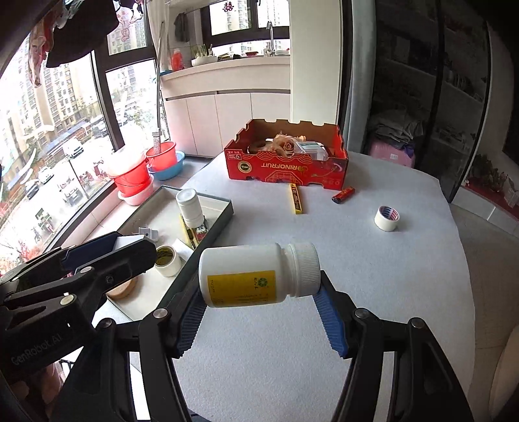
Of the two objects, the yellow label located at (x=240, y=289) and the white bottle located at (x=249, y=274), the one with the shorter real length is the yellow label.
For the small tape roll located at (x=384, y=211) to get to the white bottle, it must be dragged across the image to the left.
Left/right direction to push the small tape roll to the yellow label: left.
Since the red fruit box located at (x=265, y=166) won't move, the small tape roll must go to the left in the image to meet it.
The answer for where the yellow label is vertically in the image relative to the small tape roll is down.
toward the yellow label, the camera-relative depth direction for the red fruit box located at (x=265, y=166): closer
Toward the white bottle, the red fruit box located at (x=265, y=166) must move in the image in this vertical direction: down.
